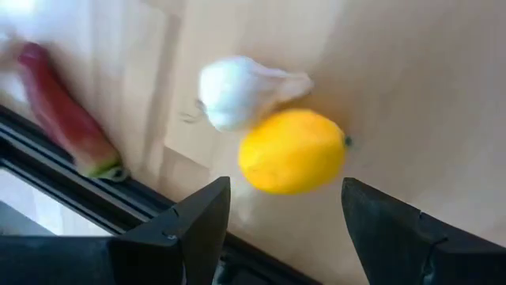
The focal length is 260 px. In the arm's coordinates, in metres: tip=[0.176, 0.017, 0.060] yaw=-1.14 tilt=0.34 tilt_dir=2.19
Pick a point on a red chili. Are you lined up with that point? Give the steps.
Red chili: pixel (64, 111)
Spot straight below the gripper: (294, 156)
Offset right in the image ≈ -0.211 m
Offset up in the image ≈ 0.000 m
Image right, in the arm's axes = (cos(yaw), sin(yaw)) = (cos(-1.14), sin(-1.14)) = (0.418, -0.909)
Image up, in the arm's axes = (-sin(yaw), cos(yaw)) = (0.909, 0.418)
Move = offset right × image right + offset up × image up = -0.211 × (0.418, -0.909) + 0.000 × (0.909, 0.418) = (-0.088, 0.192) m
New position = tip + move = (0.176, 0.017) + (-0.088, 0.192) = (0.088, 0.209) m
Distance to move = √((-0.088)² + 0.192²) = 0.211 m
Lined up (within 0.02 m)? 0.211 ≥ 0.02, so no
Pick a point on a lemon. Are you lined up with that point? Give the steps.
Lemon: pixel (292, 152)
Spot straight below the gripper: (294, 156)
Offset right in the image ≈ -0.001 m
Offset up in the image ≈ 0.003 m
Image right, in the arm's axes = (cos(yaw), sin(yaw)) = (cos(-1.14), sin(-1.14)) = (0.418, -0.909)
Image up, in the arm's axes = (-sin(yaw), cos(yaw)) = (0.909, 0.418)
Move = offset right × image right + offset up × image up = -0.001 × (0.418, -0.909) + 0.003 × (0.909, 0.418) = (0.002, 0.002) m
New position = tip + move = (0.176, 0.017) + (0.002, 0.002) = (0.178, 0.019) m
Distance to move = √(0.002² + 0.002²) = 0.003 m
Lined up (within 0.02 m)? 0.003 < 0.02, so yes
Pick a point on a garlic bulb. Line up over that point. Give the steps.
Garlic bulb: pixel (236, 90)
Spot straight below the gripper: (294, 156)
Offset right in the image ≈ -0.036 m
Offset up in the image ≈ 0.033 m
Image right, in the arm's axes = (cos(yaw), sin(yaw)) = (cos(-1.14), sin(-1.14)) = (0.418, -0.909)
Image up, in the arm's axes = (-sin(yaw), cos(yaw)) = (0.909, 0.418)
Move = offset right × image right + offset up × image up = -0.036 × (0.418, -0.909) + 0.033 × (0.909, 0.418) = (0.015, 0.047) m
New position = tip + move = (0.176, 0.017) + (0.015, 0.047) = (0.191, 0.064) m
Distance to move = √(0.015² + 0.047²) = 0.049 m
Lined up already (within 0.02 m)? 0.049 ≥ 0.02, so no
